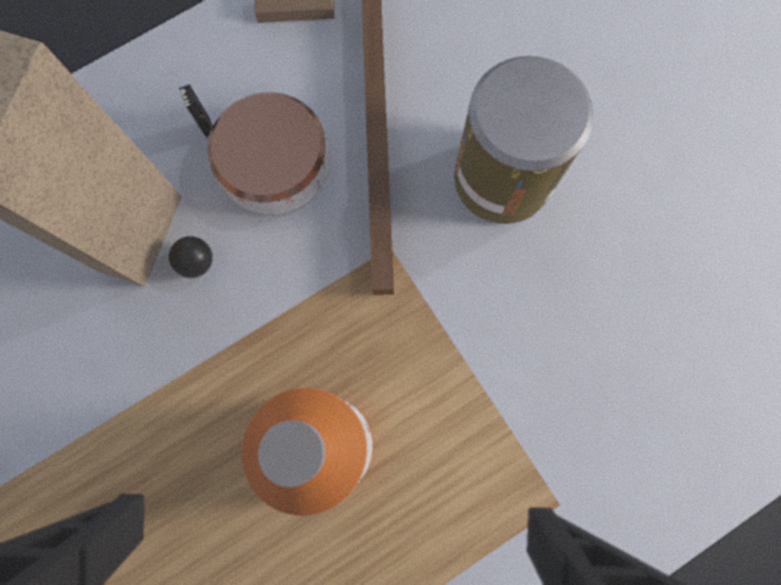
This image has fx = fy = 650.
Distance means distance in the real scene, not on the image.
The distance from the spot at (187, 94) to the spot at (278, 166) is 7.8 cm.
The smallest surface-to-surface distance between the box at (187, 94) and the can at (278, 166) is 0.8 cm.
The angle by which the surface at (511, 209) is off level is 90°.
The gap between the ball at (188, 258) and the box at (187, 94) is 8.2 cm.
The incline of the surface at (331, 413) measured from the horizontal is 56°.
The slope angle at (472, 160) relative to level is 90°.
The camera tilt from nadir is 12°.
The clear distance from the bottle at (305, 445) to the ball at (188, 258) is 11.5 cm.
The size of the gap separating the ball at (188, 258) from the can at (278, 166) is 3.7 cm.
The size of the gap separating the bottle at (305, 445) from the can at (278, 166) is 13.8 cm.
